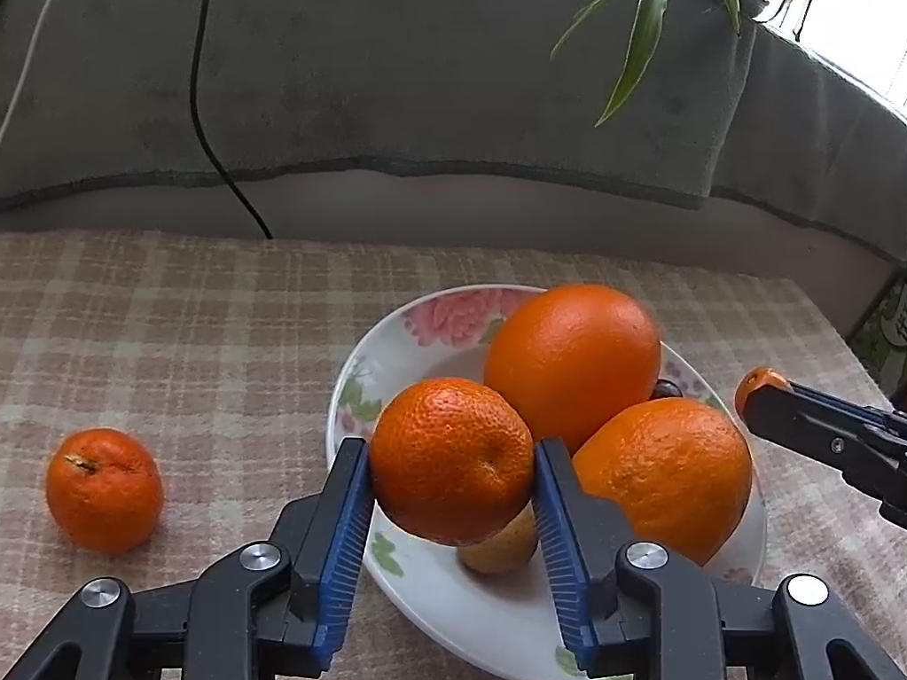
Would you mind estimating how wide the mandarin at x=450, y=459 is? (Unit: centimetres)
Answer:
3.3
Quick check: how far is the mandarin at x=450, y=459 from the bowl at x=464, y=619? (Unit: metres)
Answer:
0.073
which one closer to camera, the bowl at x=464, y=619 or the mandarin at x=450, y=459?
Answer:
mandarin
